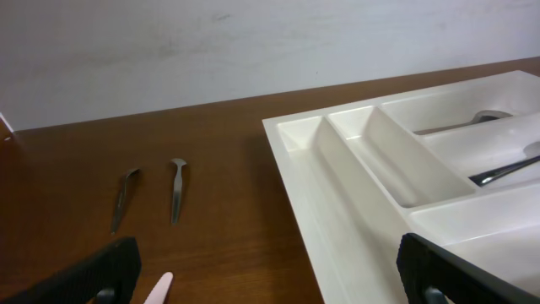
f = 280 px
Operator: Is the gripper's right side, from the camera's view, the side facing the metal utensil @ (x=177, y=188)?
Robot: no
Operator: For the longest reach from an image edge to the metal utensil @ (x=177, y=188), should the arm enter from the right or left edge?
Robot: right
